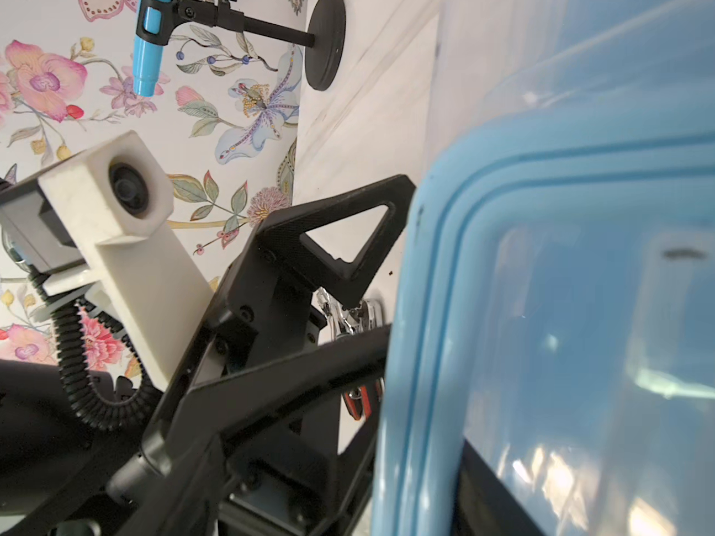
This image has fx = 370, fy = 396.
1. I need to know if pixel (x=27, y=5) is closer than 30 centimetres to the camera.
Nope
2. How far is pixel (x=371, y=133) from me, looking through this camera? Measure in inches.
15.5 inches
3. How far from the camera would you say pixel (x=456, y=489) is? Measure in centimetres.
8.3 centimetres
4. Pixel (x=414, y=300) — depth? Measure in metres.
0.076 metres
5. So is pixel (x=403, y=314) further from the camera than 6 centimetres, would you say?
Yep
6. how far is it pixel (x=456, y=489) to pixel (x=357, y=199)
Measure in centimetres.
11.8 centimetres
